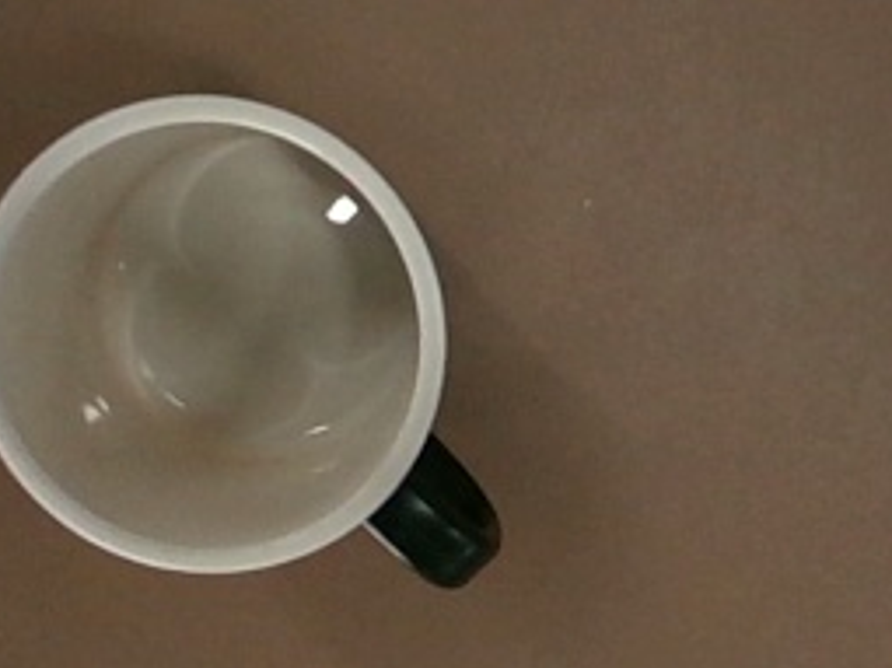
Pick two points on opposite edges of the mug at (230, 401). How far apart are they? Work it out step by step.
Real size ≈ 9.4 cm
Edges: (222, 575), (244, 100)
Apparent size = √((244 - 222)² + (575 - 100)²) = 476 px
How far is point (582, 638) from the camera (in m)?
0.361
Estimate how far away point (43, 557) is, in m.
0.360
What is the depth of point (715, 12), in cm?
34.1
